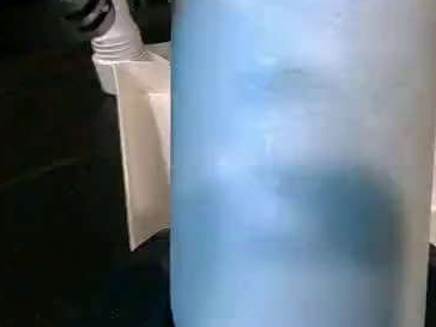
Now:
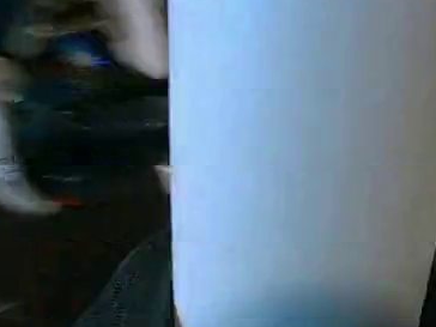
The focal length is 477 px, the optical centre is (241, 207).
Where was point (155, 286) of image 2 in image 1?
on the gripper
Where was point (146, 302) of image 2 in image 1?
on the gripper
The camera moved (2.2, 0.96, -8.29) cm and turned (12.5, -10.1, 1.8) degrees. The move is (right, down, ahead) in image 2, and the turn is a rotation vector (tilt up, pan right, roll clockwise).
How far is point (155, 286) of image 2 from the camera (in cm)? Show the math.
In image 1: it moves with the camera, so can't triangulate
Depth by eye ≈ 7.7 cm
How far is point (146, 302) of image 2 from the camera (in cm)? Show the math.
In image 1: it moves with the camera, so can't triangulate
Depth by eye ≈ 7.4 cm
